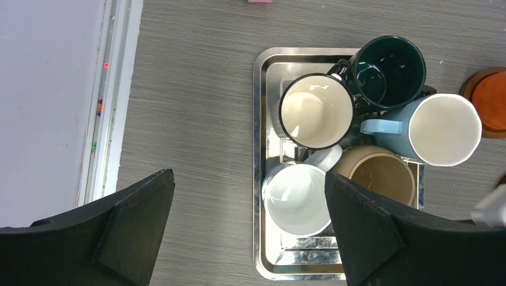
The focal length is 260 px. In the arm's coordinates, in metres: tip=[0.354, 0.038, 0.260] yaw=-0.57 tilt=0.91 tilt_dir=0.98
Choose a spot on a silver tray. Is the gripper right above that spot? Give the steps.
Silver tray: at (259, 149)
Spot straight below the gripper: (246, 162)
Error right in the image ~ 0.019 m
Error up in the image ~ 0.020 m
Image right, in the arm's axes = (cos(yaw), sin(yaw)) = (cos(-0.57), sin(-0.57)) = (0.842, -0.540)
Image up, in the arm's axes = (-sin(yaw), cos(yaw)) = (0.540, 0.842)
Move = error right * image right + error up * image up = 0.019 * (0.842, -0.540) + 0.020 * (0.540, 0.842) = (0.027, 0.007) m
Target = tip + move = (0.354, 0.038) + (0.027, 0.007) = (0.381, 0.045) m
Length of the move = sqrt(0.027**2 + 0.007**2) = 0.028 m
Lined up (within 0.02 m)? 0.028 >= 0.02, so no
